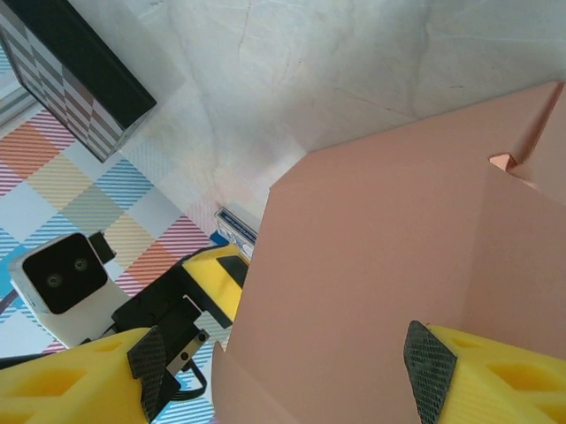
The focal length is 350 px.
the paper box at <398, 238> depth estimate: 12.2 centimetres
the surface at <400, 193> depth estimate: 13.0 centimetres
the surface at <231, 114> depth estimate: 27.0 centimetres
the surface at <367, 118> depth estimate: 17.8 centimetres
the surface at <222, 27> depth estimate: 20.0 centimetres
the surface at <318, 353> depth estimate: 13.3 centimetres
